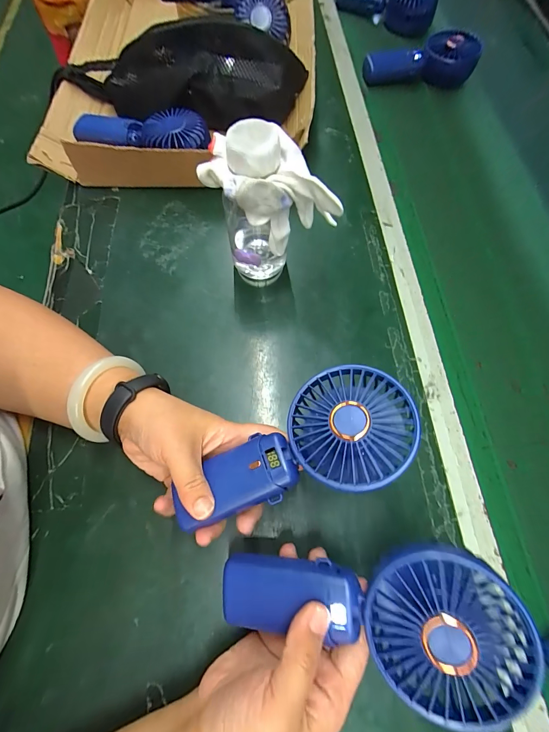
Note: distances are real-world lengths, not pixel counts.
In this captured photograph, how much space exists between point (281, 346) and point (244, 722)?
278 mm

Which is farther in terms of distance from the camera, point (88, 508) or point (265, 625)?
point (88, 508)

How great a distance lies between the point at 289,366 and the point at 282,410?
4.9 centimetres

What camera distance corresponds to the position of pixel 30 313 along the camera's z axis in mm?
286

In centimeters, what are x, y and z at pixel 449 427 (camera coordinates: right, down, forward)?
(17.7, 6.2, 31.8)

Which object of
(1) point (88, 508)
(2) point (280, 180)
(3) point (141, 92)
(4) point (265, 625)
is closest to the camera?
(4) point (265, 625)

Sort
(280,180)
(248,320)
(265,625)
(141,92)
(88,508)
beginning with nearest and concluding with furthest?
(265,625), (280,180), (88,508), (248,320), (141,92)

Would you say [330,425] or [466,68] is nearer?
[330,425]

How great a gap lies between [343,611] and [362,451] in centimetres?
10.2

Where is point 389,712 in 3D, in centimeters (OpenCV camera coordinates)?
(8.5, 25.7, 23.3)

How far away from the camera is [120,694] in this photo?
0.238 metres

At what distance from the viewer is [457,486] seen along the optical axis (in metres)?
0.296

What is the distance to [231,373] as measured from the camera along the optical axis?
33.1 centimetres

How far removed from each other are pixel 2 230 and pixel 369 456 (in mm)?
1569

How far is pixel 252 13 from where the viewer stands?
1.474ft

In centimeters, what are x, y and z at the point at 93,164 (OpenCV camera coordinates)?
(-22.2, -24.8, 38.7)

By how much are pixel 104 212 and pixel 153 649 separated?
463 mm

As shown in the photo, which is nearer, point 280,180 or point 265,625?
point 265,625

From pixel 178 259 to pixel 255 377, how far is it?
0.586 feet

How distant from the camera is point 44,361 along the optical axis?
26.0 cm

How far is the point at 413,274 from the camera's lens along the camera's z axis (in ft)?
1.266

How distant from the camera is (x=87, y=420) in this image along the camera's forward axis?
26.3cm

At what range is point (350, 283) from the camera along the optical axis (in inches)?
14.63
